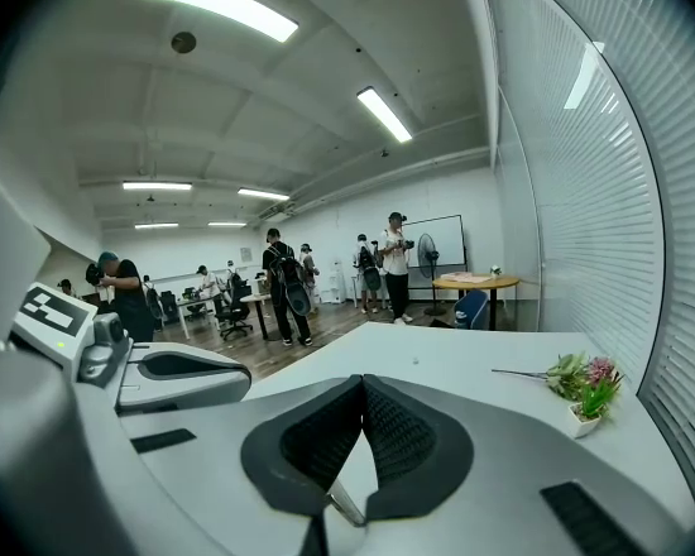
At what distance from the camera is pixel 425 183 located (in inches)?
135.68

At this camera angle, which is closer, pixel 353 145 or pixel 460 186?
pixel 460 186

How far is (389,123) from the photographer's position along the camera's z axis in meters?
2.066

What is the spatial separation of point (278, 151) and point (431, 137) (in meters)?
3.142

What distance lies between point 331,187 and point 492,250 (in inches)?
159.35

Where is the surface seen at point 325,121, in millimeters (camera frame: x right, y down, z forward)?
(-442, -2821, 2897)

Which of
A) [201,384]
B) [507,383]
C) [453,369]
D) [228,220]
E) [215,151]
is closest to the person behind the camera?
[201,384]

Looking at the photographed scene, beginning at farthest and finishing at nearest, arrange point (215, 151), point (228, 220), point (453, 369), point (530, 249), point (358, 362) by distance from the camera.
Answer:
point (228, 220) > point (215, 151) > point (530, 249) > point (358, 362) > point (453, 369)

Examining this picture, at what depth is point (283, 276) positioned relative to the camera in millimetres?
2393

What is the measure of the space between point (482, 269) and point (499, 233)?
2.388ft

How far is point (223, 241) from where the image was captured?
5.672m

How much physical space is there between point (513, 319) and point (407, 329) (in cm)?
205.5

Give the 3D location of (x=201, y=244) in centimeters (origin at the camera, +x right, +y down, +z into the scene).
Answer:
(-463.2, -106.3, 525.9)

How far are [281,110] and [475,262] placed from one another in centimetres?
425.9

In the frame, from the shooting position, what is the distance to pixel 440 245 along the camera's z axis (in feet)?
10.347

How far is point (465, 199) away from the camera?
3009 millimetres

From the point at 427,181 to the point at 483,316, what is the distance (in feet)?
11.083

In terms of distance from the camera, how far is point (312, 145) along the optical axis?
3543mm

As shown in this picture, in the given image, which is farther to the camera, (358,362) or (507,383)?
(358,362)

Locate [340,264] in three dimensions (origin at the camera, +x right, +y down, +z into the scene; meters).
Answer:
(-0.184, -0.349, 4.987)

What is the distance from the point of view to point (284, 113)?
8.382 feet

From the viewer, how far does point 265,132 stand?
2892 mm

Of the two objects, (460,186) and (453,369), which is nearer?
(453,369)
